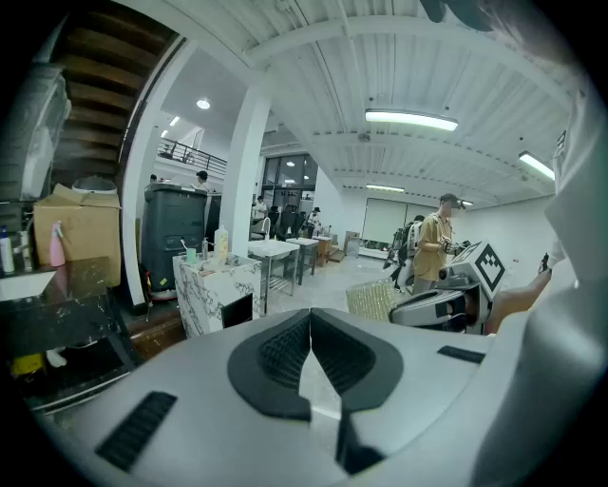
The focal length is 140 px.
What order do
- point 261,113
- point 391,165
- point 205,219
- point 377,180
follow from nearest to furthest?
point 261,113 → point 205,219 → point 391,165 → point 377,180

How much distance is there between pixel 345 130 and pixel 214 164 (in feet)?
18.957

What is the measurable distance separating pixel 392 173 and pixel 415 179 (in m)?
0.759

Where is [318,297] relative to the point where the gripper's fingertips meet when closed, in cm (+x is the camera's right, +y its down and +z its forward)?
(21.8, 86.2, 212.0)

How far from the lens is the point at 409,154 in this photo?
242.8cm

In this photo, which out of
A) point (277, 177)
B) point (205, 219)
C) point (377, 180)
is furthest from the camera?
point (277, 177)

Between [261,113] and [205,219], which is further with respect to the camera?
[205,219]

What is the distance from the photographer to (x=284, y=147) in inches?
231.62

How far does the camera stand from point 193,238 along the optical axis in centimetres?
119.5

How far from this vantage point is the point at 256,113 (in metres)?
1.153

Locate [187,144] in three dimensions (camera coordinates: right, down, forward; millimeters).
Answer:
(-4783, -3952, 4246)

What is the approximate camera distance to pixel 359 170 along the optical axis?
4045 mm

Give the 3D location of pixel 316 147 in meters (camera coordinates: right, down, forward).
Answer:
(0.266, -2.044, 2.847)

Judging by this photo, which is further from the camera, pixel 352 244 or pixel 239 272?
pixel 352 244

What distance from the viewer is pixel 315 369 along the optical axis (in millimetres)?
1019

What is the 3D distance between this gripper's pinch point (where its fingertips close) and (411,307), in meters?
0.149

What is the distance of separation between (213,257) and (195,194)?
0.637 metres

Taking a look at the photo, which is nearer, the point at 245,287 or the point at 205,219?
the point at 245,287

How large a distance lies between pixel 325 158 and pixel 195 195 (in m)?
3.215

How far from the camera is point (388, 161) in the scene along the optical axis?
304.2 cm

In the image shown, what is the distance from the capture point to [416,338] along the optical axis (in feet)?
0.157

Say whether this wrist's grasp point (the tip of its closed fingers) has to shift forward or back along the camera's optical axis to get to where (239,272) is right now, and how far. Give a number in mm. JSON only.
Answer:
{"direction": "forward", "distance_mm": 743}

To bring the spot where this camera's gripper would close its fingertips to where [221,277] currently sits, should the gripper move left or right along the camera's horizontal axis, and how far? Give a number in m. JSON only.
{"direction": "left", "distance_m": 0.471}

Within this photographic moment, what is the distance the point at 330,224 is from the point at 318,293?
12.780 ft

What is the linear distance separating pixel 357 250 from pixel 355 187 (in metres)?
2.548

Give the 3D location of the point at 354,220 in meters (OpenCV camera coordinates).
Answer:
(2.020, -0.828, 5.598)

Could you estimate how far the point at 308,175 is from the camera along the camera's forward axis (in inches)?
228.77
